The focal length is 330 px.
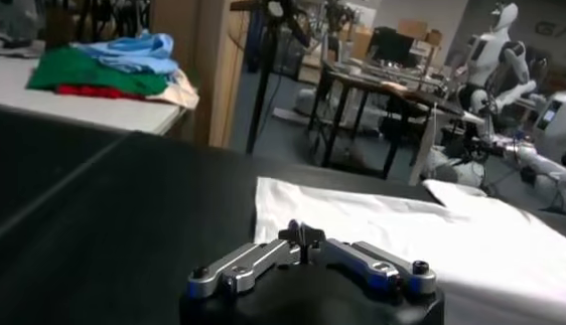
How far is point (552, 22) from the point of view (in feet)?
20.234

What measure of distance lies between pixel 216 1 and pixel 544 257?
1.060m

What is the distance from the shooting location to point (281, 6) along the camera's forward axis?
3.996 ft

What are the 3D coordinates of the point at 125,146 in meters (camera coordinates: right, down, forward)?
(-0.263, -0.027, 0.554)

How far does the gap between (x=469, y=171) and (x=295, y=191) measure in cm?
270.3

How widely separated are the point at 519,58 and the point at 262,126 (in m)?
2.144

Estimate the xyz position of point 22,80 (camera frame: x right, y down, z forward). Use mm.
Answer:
(-571, -178, 723)

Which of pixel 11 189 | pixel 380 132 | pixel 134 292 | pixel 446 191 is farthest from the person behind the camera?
pixel 380 132

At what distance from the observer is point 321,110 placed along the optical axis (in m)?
3.924

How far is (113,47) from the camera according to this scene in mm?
802

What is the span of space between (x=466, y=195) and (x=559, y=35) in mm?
7846

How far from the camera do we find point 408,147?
12.215 feet

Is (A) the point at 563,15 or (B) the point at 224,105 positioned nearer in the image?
(B) the point at 224,105

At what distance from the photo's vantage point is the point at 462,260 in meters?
0.462

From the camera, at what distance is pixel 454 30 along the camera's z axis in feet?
21.934

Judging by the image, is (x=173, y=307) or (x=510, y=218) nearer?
(x=173, y=307)

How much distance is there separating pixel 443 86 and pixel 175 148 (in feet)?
10.132

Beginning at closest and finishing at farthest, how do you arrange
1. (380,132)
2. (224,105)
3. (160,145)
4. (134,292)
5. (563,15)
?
(134,292)
(160,145)
(224,105)
(380,132)
(563,15)

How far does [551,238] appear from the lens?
581mm

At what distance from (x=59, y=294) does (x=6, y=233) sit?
105 millimetres

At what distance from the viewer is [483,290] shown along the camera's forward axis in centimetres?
38.4

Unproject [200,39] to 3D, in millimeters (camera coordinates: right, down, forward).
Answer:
(-315, -472, 1264)

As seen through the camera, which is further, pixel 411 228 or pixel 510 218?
pixel 510 218
